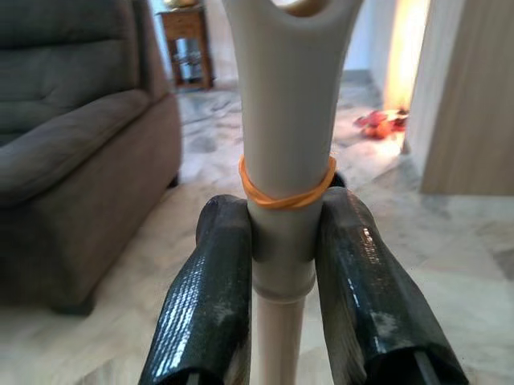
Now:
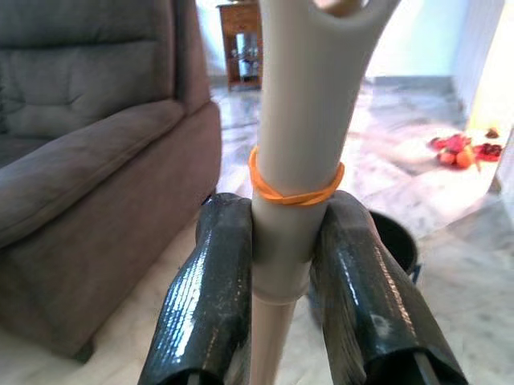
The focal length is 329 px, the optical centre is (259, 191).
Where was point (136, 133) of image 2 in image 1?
[115, 115]
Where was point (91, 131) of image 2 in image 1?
[76, 115]
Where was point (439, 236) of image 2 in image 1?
[367, 187]
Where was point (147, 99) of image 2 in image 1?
[118, 88]
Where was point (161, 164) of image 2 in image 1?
[136, 142]
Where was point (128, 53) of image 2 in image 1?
[98, 50]
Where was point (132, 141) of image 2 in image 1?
[113, 121]
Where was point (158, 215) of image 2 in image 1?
[137, 186]
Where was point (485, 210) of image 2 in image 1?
[399, 166]
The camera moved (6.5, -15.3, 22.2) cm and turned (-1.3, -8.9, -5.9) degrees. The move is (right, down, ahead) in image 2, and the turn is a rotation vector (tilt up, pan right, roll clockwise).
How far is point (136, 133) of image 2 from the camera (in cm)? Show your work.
In image 1: (115, 115)
Lens distortion: small
Without the rotation = (115, 115) rotated by (1.3, 8.9, 5.9) degrees = (180, 100)
Shift in x = 180 - 136 = 44 px
Pixels from centre = 180 - 259 = -79 px
Depth = (focal length * move right - pixels from centre * move ahead) / shift = (329 * 6.5 - (-79) * 22.2) / 44 = (2138.5 - (-1753.8)) / 44 = 3892.3 / 44 = 88.5 cm
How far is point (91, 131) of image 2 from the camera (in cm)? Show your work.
In image 1: (76, 115)
Lens distortion: small
Without the rotation = (76, 115) rotated by (1.3, 8.9, 5.9) degrees = (145, 98)
Shift in x = 145 - 91 = 54 px
Pixels from centre = 145 - 259 = -114 px
Depth = (focal length * move right - pixels from centre * move ahead) / shift = (329 * 6.5 - (-114) * 22.2) / 54 = (2138.5 - (-2530.8)) / 54 = 4669.3 / 54 = 86.5 cm
